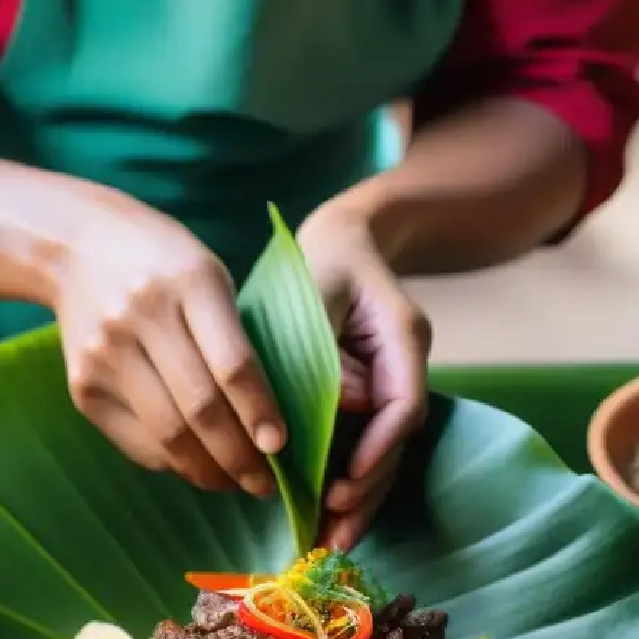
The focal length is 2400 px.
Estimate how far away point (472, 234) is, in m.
1.24
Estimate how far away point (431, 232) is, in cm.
121.1
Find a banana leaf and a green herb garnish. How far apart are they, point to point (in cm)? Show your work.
Banana leaf: at (116, 541), depth ≈ 107.7 cm
Green herb garnish: at (333, 581), depth ≈ 97.5 cm
Difference across the image ≈ 9.3 cm
Depth difference = 107.7 - 97.5 = 10.2 cm
Total distance = √(difference across the image² + depth difference²) = √(9.3² + 10.2²) = 13.8 cm
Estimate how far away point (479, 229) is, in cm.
123.7
